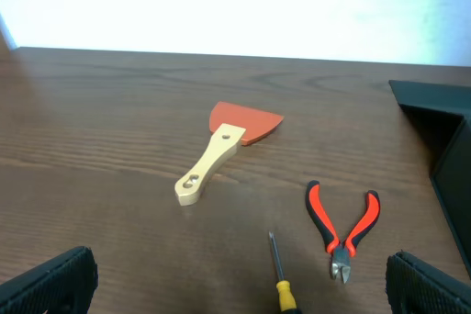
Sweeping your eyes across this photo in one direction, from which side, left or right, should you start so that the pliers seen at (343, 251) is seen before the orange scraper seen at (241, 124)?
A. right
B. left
A. right
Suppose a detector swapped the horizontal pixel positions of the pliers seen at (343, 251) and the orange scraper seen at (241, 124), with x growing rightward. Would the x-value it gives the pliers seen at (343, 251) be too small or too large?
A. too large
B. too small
B. too small
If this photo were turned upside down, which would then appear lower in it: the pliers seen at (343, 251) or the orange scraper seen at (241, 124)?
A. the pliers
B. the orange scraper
B. the orange scraper
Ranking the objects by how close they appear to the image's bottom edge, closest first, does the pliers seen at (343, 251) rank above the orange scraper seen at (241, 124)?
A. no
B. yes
B. yes
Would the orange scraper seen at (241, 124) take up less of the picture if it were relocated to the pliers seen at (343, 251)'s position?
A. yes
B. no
B. no
